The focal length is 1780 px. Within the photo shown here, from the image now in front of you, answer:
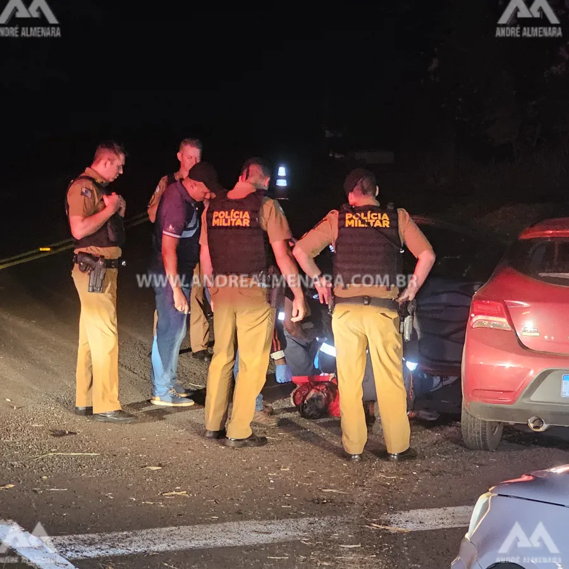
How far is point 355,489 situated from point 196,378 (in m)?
5.80

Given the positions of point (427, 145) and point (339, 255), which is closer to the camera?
point (339, 255)

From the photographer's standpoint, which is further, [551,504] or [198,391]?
[198,391]

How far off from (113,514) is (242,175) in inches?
135

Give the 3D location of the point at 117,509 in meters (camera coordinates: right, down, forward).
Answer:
(-0.90, 1.22, 9.62)

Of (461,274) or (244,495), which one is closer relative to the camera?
(244,495)

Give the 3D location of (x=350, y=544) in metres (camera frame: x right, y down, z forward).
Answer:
(0.32, 1.27, 8.71)

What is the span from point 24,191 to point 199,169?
36.5m

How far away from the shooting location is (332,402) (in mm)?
13637

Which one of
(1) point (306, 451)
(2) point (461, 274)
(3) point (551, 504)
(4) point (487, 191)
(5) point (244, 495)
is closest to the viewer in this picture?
(3) point (551, 504)

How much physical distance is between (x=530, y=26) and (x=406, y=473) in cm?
4169

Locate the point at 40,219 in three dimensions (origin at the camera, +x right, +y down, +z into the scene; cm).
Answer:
(-529, -141, 3852)

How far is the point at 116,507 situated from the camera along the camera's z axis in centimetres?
968

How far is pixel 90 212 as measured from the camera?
12775 mm

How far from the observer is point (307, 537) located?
885cm

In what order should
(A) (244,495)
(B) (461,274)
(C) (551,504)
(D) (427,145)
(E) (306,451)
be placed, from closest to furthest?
(C) (551,504), (A) (244,495), (E) (306,451), (B) (461,274), (D) (427,145)

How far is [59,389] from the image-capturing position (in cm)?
1503

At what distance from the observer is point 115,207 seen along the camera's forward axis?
500 inches

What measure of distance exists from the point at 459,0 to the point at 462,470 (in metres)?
41.0

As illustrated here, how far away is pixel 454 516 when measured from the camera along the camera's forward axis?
31.2ft

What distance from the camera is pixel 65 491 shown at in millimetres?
10150

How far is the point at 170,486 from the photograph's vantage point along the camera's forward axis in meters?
10.4

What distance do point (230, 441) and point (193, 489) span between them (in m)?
1.77
